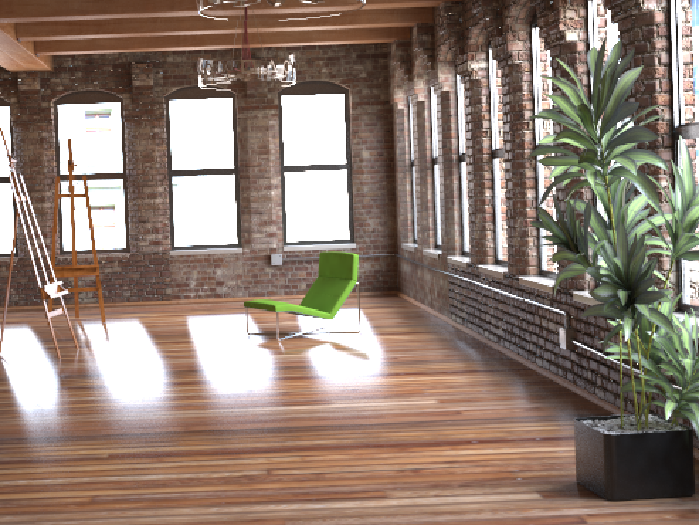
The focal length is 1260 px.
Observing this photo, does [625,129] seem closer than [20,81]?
Yes

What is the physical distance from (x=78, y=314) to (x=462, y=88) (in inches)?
208

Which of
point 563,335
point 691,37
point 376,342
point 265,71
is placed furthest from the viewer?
point 376,342

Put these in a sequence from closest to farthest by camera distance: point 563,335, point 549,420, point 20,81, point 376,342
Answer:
point 549,420
point 563,335
point 376,342
point 20,81

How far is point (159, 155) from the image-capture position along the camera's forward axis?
16222 millimetres

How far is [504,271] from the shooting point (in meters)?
10.8

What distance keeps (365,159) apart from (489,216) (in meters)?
5.04

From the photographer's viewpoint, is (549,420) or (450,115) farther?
(450,115)

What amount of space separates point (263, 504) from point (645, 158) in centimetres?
236

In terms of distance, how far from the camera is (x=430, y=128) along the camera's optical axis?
1456 centimetres

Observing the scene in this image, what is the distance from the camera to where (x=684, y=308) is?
7.29 meters

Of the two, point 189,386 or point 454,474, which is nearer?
point 454,474

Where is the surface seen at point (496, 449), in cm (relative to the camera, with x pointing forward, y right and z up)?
(707, 80, -102)

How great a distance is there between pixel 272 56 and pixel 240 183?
6720 mm

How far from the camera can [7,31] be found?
39.7ft

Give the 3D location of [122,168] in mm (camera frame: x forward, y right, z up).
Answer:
(16339, -2987, 1241)

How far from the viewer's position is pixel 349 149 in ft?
54.6

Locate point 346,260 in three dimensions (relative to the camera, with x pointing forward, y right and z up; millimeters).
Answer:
(12547, -34, 23)

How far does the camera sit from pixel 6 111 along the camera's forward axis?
1612 centimetres

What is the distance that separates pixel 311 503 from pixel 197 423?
7.14 ft

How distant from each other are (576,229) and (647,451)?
1.06 metres

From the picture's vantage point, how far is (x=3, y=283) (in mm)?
16066

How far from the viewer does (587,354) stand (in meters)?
8.58
